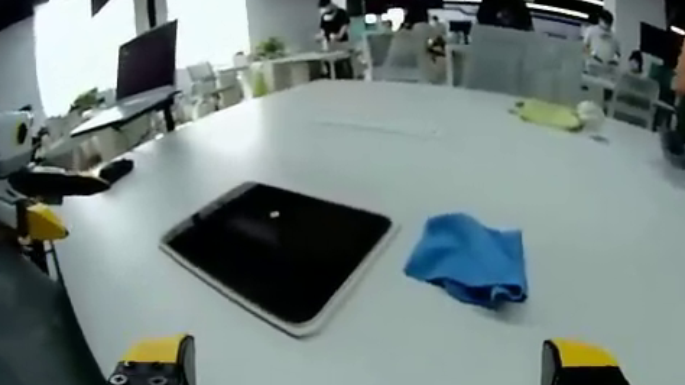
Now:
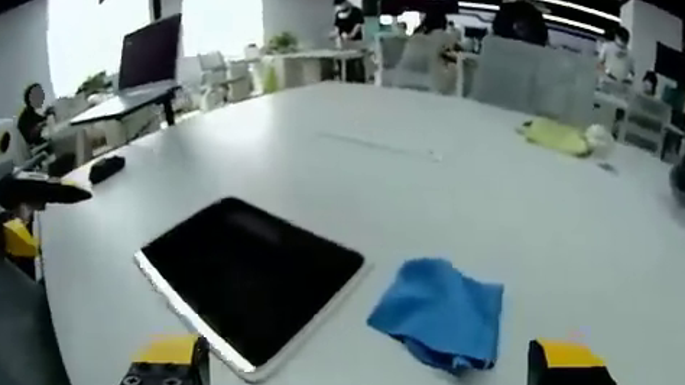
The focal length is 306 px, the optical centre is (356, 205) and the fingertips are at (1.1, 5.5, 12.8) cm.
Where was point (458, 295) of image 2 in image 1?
[482, 241]
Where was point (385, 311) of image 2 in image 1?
[418, 261]
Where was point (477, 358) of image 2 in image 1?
[514, 284]
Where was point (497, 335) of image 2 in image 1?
[524, 272]
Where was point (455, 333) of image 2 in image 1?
[488, 271]
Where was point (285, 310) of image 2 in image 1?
[323, 271]
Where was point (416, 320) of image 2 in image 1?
[450, 264]
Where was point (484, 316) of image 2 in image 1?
[510, 256]
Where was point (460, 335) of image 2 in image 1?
[492, 272]
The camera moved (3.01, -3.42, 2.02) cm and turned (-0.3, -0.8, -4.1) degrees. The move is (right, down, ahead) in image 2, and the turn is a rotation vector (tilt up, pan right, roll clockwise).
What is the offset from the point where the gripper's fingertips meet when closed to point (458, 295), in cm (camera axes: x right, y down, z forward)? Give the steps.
In image 1: (482, 241)
Lens distortion: too large to triangulate
Depth by eye ≈ 22.7 cm
Right of the camera ≈ 8.1 cm
Down from the camera ≈ 7.2 cm
Offset = (right, down, depth) − fingertips = (8.1, 7.2, 22.7) − (1.1, 5.5, 12.8) = (7.0, 1.7, 9.9) cm
Between the fingers? no
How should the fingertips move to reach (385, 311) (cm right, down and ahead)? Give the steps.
In image 1: (418, 261)
Lens distortion: too large to triangulate
Depth by eye ≈ 23.4 cm
Right of the camera ≈ 2.3 cm
Down from the camera ≈ 8.5 cm
Offset = (right, down, depth) − fingertips = (2.3, 8.5, 23.4) − (1.1, 5.5, 12.8) = (1.2, 3.0, 10.6) cm
Between the fingers? no
